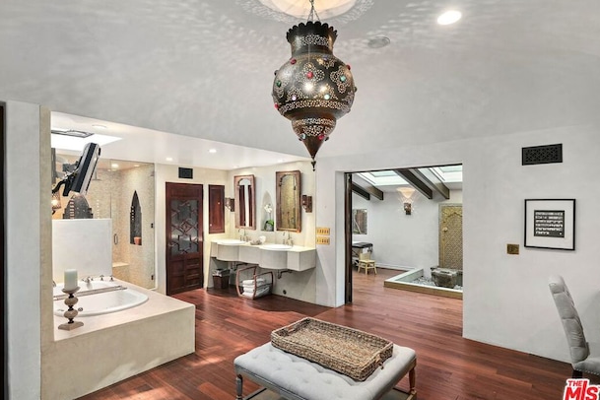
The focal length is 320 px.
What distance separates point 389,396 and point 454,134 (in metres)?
2.87

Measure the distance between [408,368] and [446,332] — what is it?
194 centimetres

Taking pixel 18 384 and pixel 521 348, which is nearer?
pixel 18 384

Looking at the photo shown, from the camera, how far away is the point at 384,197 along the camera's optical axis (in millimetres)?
8525

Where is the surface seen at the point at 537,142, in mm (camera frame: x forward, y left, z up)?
(3403, -2476, 600)

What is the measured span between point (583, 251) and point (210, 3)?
12.8 feet

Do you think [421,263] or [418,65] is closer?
[418,65]

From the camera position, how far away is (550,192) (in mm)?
3326

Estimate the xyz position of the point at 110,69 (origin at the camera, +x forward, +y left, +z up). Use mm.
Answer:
(2365, 1396, 962)

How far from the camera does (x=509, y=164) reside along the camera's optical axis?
357cm

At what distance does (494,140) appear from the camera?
3660 millimetres

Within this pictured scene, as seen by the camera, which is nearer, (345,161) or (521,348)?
(521,348)

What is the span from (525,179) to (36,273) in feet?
15.0

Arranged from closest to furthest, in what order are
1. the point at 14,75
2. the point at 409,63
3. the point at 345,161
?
the point at 14,75 < the point at 409,63 < the point at 345,161

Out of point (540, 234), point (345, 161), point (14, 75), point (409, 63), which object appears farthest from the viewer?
point (345, 161)

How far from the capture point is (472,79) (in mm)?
2975

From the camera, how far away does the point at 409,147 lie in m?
4.29

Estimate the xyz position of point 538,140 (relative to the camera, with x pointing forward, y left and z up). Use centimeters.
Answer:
(340, -248, 62)

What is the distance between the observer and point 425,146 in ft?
13.6

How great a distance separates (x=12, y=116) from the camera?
2.31 metres

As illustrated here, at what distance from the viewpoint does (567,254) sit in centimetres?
324

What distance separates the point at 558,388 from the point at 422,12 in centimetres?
324

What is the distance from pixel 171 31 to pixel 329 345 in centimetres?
256
